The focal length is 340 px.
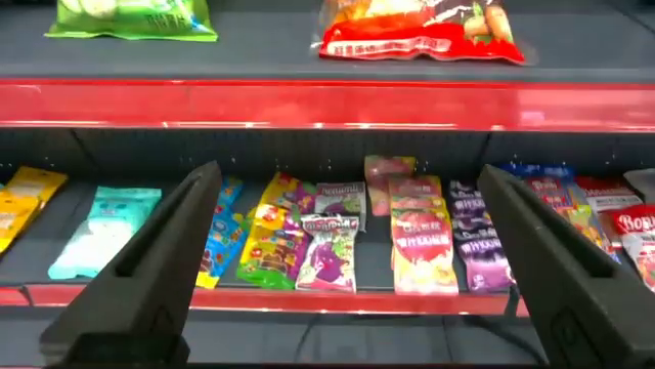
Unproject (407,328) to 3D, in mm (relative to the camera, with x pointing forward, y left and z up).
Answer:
(925, -216, -369)

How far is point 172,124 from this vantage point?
0.962ft

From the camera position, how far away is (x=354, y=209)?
0.689 metres

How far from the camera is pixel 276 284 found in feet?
1.915

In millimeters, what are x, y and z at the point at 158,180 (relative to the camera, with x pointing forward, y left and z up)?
(745, 373, 25)

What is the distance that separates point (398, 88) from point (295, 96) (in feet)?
0.279

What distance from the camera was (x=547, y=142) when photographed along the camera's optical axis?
715mm

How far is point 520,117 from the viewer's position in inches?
11.28

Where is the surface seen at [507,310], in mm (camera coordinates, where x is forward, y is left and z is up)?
(603, -317, -208)

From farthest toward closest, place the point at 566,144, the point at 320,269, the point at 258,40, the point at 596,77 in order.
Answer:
the point at 566,144, the point at 320,269, the point at 258,40, the point at 596,77

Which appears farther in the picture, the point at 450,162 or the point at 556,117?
the point at 450,162

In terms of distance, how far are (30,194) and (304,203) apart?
584 millimetres

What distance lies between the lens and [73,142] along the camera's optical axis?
71.6 cm

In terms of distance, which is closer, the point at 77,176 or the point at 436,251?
the point at 436,251

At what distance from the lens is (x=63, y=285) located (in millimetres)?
587

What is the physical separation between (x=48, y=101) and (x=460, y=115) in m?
0.352

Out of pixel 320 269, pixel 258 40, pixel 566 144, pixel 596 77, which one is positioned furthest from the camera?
pixel 566 144

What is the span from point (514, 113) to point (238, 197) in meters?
0.559

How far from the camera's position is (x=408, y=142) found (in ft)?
2.359

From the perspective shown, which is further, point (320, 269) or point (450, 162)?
point (450, 162)

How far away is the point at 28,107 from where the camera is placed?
0.294m

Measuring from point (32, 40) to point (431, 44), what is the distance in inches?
15.08

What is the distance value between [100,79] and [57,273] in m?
0.484
